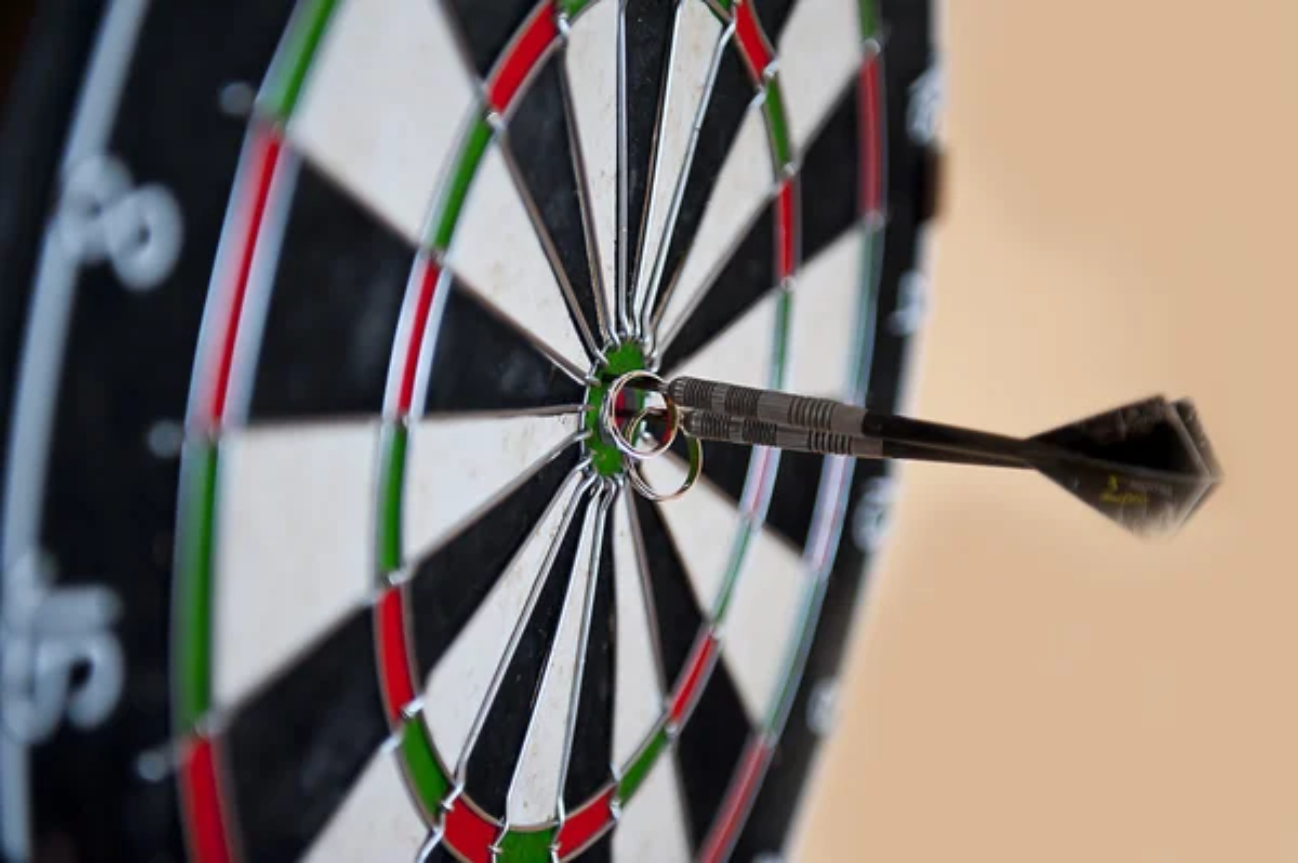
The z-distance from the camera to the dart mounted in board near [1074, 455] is 46.0 centimetres.
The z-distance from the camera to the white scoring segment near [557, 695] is 52.5 centimetres.
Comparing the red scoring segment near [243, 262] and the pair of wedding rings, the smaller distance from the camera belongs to the red scoring segment.
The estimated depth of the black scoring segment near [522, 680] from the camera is 51.2 centimetres.
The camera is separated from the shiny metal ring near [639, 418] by 52.3 centimetres.
